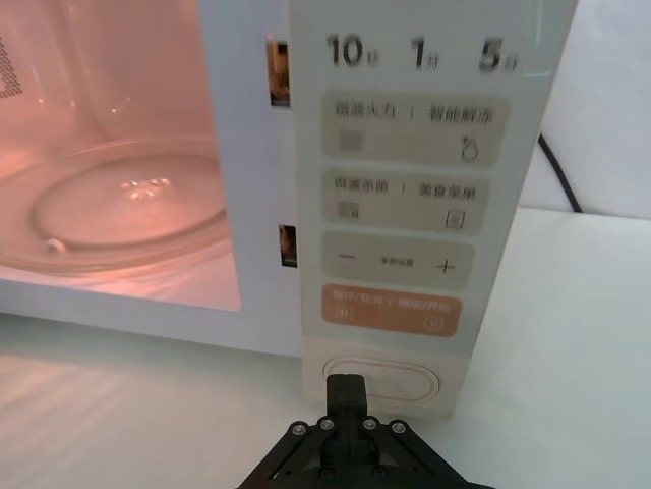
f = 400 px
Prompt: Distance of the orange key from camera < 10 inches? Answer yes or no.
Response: Yes.

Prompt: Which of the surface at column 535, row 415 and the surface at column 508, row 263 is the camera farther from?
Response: surface at column 508, row 263

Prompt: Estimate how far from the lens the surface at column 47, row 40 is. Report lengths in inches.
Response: 15.5

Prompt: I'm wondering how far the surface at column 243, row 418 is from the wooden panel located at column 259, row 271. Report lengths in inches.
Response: No wooden panel in this image.

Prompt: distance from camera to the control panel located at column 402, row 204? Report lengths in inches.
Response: 5.6

